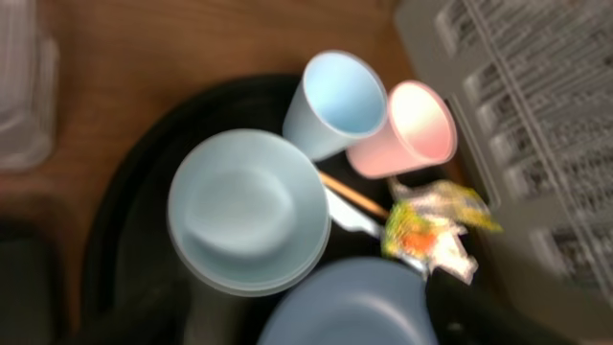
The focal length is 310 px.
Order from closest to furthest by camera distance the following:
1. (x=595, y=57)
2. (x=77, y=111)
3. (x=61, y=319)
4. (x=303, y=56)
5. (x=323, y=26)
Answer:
(x=61, y=319) < (x=77, y=111) < (x=303, y=56) < (x=323, y=26) < (x=595, y=57)

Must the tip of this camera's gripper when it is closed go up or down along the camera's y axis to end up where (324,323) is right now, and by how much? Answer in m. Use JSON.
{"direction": "down", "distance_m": 0.093}

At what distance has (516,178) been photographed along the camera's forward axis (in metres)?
0.34

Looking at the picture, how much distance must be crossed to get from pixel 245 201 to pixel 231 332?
10.2 centimetres

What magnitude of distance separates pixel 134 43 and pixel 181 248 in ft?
0.68

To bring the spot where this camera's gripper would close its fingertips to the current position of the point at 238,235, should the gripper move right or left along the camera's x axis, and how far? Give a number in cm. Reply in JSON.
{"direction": "left", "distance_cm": 5.8}

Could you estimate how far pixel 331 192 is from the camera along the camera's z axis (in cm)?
30.8

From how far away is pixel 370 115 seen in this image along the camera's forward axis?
0.27m

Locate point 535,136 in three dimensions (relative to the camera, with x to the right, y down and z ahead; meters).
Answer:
(0.235, -0.038, 0.319)

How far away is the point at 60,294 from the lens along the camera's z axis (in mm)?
205

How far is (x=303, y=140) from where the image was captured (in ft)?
0.90

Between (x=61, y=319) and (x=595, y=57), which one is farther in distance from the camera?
(x=595, y=57)

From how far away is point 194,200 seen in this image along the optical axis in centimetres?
24.1

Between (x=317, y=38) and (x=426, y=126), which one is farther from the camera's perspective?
(x=317, y=38)

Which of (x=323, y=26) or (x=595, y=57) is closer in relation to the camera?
(x=323, y=26)

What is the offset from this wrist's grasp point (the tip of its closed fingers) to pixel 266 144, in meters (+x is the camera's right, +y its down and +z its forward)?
(-0.034, -0.057, 0.160)

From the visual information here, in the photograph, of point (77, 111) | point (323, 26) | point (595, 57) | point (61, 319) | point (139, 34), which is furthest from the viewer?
point (595, 57)

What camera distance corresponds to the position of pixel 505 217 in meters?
0.35

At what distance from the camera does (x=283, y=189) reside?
27.7 centimetres

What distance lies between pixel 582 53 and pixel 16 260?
2.474 ft

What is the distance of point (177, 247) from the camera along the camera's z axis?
0.650 ft

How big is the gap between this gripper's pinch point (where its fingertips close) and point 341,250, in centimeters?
20.6

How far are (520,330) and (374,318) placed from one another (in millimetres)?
239

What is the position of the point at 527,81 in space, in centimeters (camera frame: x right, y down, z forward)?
(30.5, -12.7, 43.0)

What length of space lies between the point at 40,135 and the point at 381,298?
0.948ft

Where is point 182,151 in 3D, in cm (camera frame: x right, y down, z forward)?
(-10.8, -1.8, 26.5)

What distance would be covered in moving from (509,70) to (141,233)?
391mm
